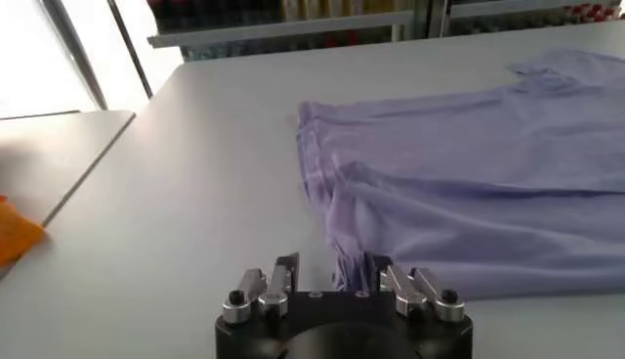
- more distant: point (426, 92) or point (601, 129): Point (426, 92).
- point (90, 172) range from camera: 38 cm.
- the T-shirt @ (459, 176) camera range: 31 cm.
